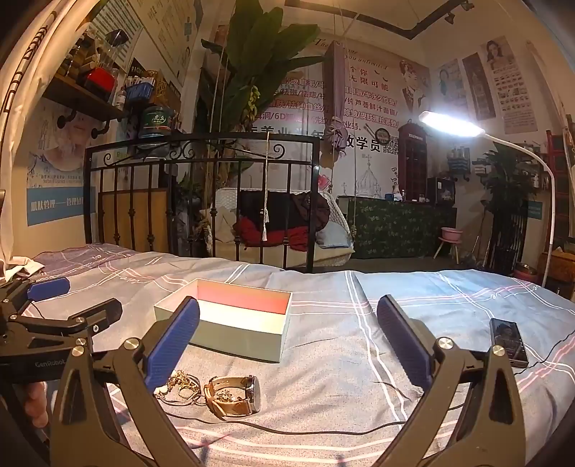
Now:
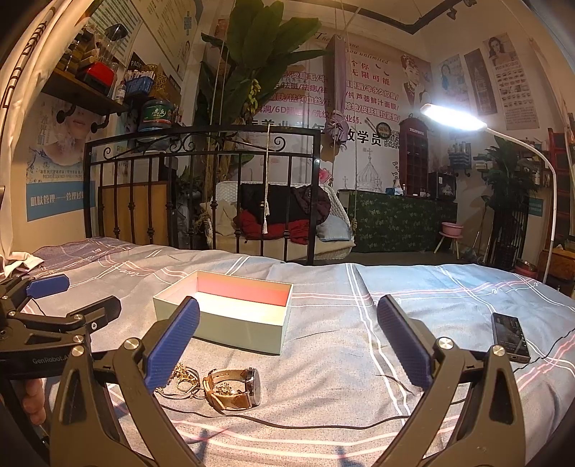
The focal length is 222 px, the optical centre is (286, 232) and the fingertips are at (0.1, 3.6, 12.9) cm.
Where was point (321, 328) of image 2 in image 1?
[320, 336]
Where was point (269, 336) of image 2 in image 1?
[268, 344]
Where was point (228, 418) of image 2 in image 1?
[229, 424]
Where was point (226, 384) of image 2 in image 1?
[226, 391]
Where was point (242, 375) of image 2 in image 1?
[242, 383]
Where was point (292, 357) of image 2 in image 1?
[291, 365]
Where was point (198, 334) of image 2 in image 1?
[199, 341]
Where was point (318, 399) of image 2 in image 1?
[317, 406]
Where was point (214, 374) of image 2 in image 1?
[214, 381]
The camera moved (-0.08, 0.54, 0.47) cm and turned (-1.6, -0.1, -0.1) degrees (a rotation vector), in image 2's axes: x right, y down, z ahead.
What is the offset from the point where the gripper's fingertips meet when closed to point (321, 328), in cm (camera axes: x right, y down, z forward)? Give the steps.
Same point in image 1: (320, 336)
Lens distortion: small
Corrected for the turn = (320, 336) rotated by (1.6, 0.1, 0.1) degrees = (320, 329)
Shift in x = 320 - 321 = -1 px, too small to triangulate
Depth by eye ≈ 32.0 cm
Right of the camera ≈ 5.5 cm
Down from the camera ≈ 15.0 cm
Offset = (right, down, depth) - fingertips = (5.5, 15.0, 32.0) - (0.1, 3.6, 12.9) = (5.4, 11.4, 19.1) cm
Between the fingers? no
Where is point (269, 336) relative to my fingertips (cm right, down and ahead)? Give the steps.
Same point in image 1: (268, 344)
Lens distortion: small
Corrected for the turn = (268, 344) rotated by (1.6, 0.1, 0.1) degrees = (268, 336)
Shift in x = 268 - 269 = -1 px, too small to triangulate
Depth by eye ≈ 25.8 cm
Right of the camera ≈ -2.1 cm
Down from the camera ≈ 13.1 cm
Offset = (right, down, depth) - fingertips = (-2.1, 13.1, 25.8) - (0.1, 3.6, 12.9) = (-2.2, 9.5, 12.9) cm
Between the fingers? no
